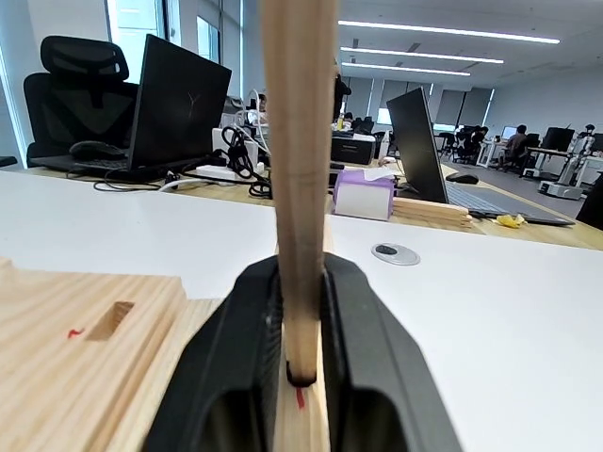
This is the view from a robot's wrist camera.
How far is the surface at column 3, row 368 from where the picture was taken?
A) 3.7 centimeters B) 13.3 centimeters C) 7.1 centimeters
Answer: B
How far is the surface at column 314, row 147 from where the picture was taken?
A) 9.2 centimeters B) 5.9 centimeters
Answer: B
How far is the surface at column 151, row 94 from where the picture was taken?
A) 53.1 centimeters B) 108.1 centimeters
Answer: A
How far is the surface at column 285, row 419 from where the picture was taken?
A) 1.8 centimeters B) 6.0 centimeters C) 3.3 centimeters D) 10.9 centimeters
Answer: D
How far is the surface at column 555, row 411 from where the picture was taken?
A) 8.4 centimeters B) 17.0 centimeters C) 34.0 centimeters
Answer: B
How far is the surface at column 79, row 250 from where the picture was taken?
A) 29.0 centimeters B) 13.8 centimeters
Answer: A
quick q: the surface at column 127, row 377 under 8.8 centimeters from the cam?
A) Yes B) No
Answer: B
